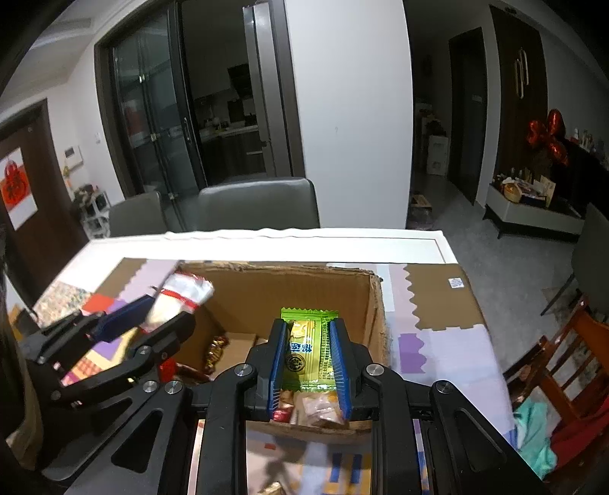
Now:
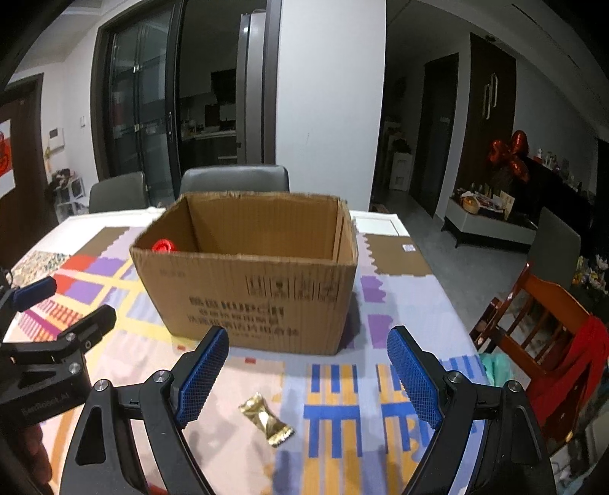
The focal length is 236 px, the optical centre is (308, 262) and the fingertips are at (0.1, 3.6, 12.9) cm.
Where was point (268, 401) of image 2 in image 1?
[287, 488]
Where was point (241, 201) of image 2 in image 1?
[245, 274]
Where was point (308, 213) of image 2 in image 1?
[332, 289]
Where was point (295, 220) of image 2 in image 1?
[315, 295]
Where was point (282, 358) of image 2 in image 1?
[303, 445]
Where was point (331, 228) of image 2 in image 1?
[362, 303]
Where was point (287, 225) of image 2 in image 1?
[306, 300]
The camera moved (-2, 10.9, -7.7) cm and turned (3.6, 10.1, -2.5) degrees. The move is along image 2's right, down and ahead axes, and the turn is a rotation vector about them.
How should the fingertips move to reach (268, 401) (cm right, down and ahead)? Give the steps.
Same point in image 1: (287, 488)
Lens distortion: too large to triangulate
Depth by eye ≈ 22.5 cm
Right of the camera ≈ -4.3 cm
Down from the camera ≈ 15.4 cm
From the fingertips = (right, down, depth) - fingertips = (-4.3, 15.4, 22.5) - (0.1, 3.6, 12.9) = (-4.4, 11.8, 9.6) cm
If I closed now, would that point be between the fingertips? no
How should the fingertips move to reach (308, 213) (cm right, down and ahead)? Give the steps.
Same point in image 1: (332, 289)
Lens distortion: small
Corrected for the turn = (332, 289) rotated by (-3.6, -10.1, 2.5) degrees = (289, 304)
Shift in y = 304 - 213 = 91 px
Pixels from centre = 304 - 262 = 42 px
Depth = (focal length × move down - pixels from centre × move ahead) / shift = (236 × 10.9 - 42 × (-7.7)) / 91 = (2572.4 - (-323.4)) / 91 = 2895.8 / 91 = 31.8 cm
Right of the camera ≈ 0.1 cm
Down from the camera ≈ -6.8 cm
From the fingertips = (right, down, depth) - fingertips = (0.1, -6.8, 31.8) - (0.1, 3.6, 12.9) = (0.0, -10.4, 18.9) cm
If I closed now, would that point be between the fingertips? no
